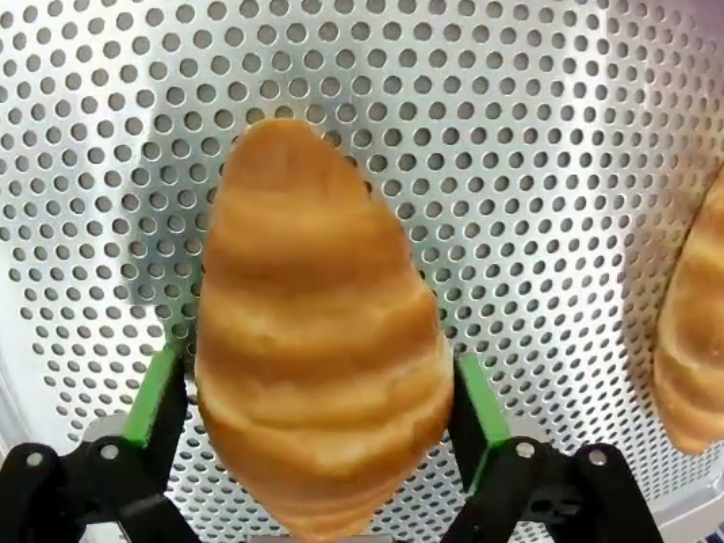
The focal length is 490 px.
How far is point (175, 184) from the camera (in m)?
0.129
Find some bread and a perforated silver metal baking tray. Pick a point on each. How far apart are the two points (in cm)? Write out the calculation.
Bread: at (324, 356), depth ≈ 10.1 cm
Perforated silver metal baking tray: at (523, 61), depth ≈ 12.4 cm
Difference in the image plane ≈ 9.3 cm
Depth difference = 12.4 - 10.1 = 2.3 cm
Distance = √(difference in the image plane² + depth difference²) = √(9.3² + 2.3²) = 9.6 cm
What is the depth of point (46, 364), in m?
0.148
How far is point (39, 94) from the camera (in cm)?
11.7
